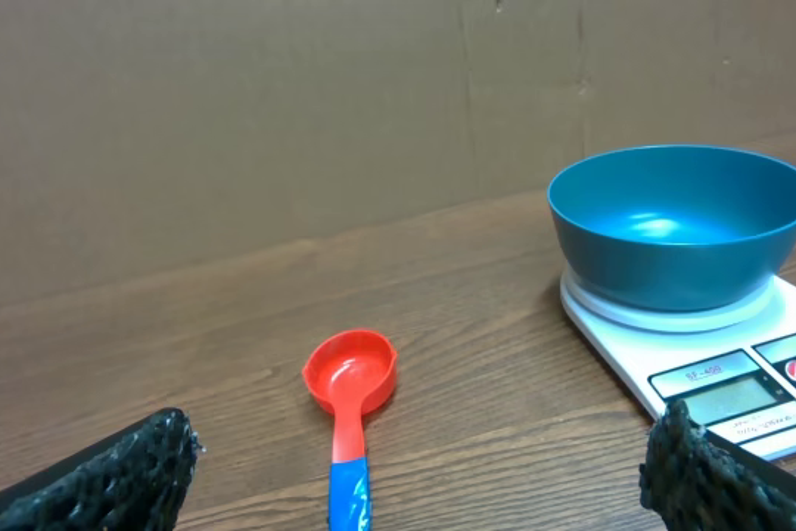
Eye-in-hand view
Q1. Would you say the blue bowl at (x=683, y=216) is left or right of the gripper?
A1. right

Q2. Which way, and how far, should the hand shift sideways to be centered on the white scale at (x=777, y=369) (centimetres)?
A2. right 21.1

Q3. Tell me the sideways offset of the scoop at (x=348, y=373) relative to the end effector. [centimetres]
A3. left 5.7

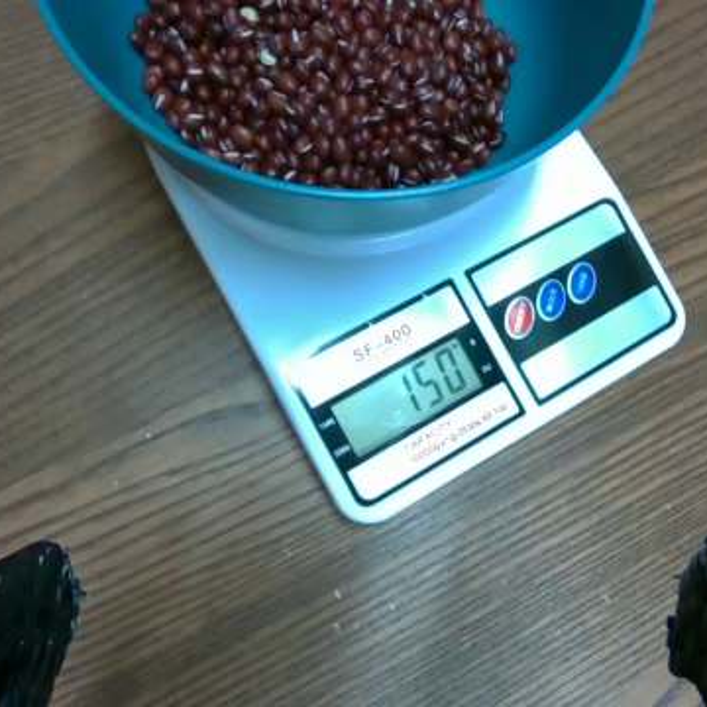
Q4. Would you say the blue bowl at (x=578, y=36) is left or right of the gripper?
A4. right

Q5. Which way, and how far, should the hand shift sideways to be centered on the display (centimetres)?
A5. right 0.6

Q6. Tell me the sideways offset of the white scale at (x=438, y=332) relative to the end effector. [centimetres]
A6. right 1.8

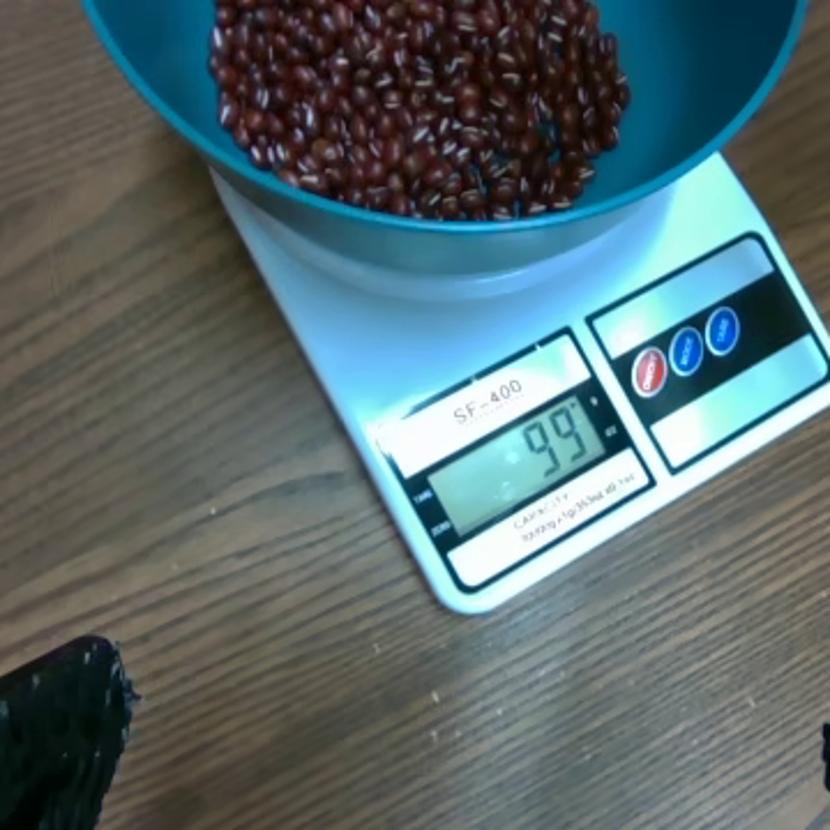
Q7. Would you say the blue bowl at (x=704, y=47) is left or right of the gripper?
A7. right

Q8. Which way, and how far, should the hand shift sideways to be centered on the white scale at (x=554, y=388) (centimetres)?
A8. right 1.8

